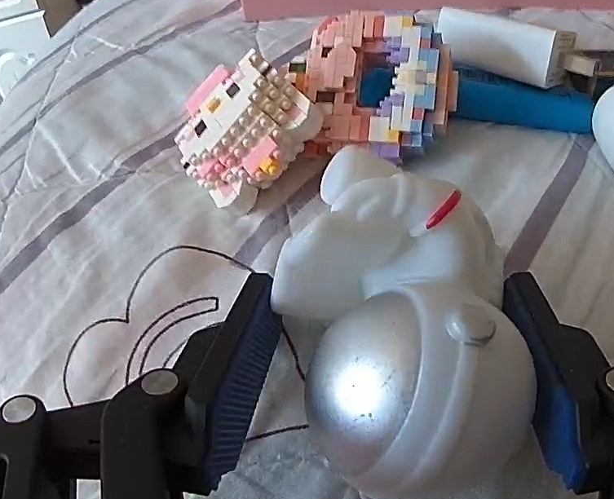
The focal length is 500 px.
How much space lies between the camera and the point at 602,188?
0.145 m

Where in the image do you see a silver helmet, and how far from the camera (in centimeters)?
(422, 401), 7.0 centimeters

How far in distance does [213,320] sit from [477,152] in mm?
102

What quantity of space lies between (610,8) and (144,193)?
26.4 cm

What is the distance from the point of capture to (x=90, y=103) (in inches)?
7.88

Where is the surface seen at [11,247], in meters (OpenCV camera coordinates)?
(-0.105, 0.004, 0.156)

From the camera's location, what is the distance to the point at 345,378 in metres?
0.078

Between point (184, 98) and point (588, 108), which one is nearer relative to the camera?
point (588, 108)

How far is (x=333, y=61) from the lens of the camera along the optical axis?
15.2 centimetres

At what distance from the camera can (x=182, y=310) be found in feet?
0.443

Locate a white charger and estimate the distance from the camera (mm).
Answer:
[504, 42], 165 mm

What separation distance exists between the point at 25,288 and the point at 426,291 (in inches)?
5.05

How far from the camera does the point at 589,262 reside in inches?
5.07

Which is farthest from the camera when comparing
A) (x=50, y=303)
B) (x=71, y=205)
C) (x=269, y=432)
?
(x=71, y=205)

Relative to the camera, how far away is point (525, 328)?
0.291 feet

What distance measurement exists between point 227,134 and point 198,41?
10.8cm

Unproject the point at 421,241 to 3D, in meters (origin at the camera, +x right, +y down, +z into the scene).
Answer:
(0.020, -0.001, 0.088)

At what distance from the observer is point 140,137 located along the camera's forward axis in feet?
0.601

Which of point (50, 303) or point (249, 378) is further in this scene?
point (50, 303)
